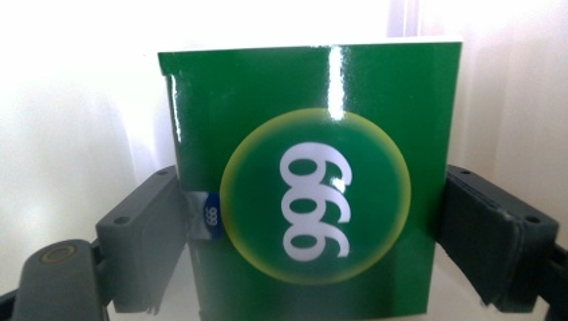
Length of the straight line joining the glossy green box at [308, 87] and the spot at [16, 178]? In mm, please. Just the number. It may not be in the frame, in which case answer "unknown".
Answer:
189
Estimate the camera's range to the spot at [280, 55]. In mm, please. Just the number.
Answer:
70
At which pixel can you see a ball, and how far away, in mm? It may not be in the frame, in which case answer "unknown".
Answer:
unknown
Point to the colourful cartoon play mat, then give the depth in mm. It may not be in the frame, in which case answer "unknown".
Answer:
unknown
